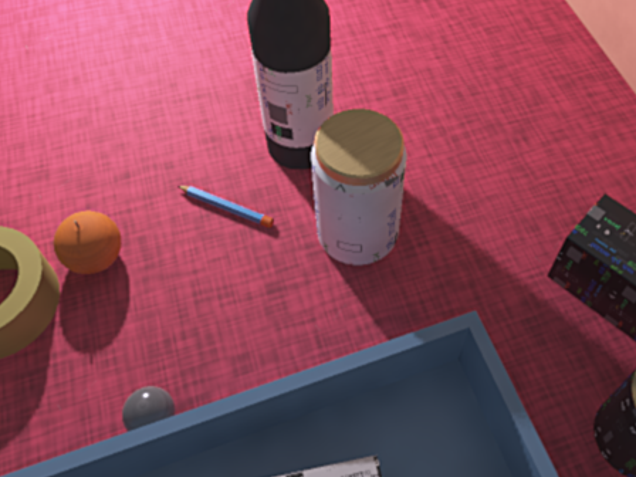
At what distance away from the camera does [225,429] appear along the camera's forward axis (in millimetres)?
578

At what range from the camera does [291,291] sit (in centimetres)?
68.2

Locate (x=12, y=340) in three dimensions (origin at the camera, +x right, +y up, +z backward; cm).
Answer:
(-26.8, -8.8, -64.7)

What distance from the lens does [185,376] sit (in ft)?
2.112

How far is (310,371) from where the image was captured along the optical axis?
56.2 cm

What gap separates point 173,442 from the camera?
562mm

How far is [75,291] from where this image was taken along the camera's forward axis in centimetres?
69.3

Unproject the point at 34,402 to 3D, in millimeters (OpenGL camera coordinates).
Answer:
(-244, -142, -639)

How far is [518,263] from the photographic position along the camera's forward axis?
0.686 m

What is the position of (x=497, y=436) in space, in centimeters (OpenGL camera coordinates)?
(15.4, -16.8, -58.8)

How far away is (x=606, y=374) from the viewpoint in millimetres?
624

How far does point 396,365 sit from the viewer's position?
592 millimetres
